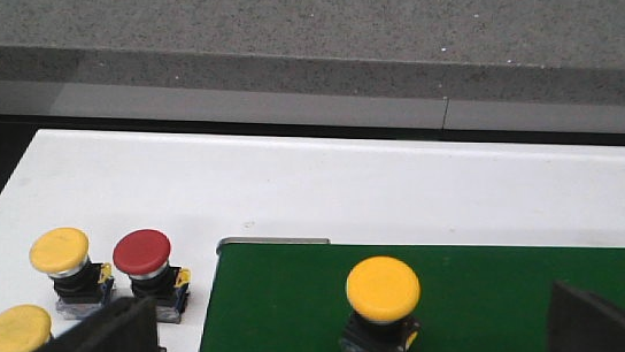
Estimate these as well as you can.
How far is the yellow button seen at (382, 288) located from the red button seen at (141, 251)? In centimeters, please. 18.5
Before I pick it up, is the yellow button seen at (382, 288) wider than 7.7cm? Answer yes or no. No
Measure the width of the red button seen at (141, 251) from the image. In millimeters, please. 36
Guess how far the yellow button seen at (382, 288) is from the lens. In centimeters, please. 28.8
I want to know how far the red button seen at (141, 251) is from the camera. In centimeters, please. 38.4
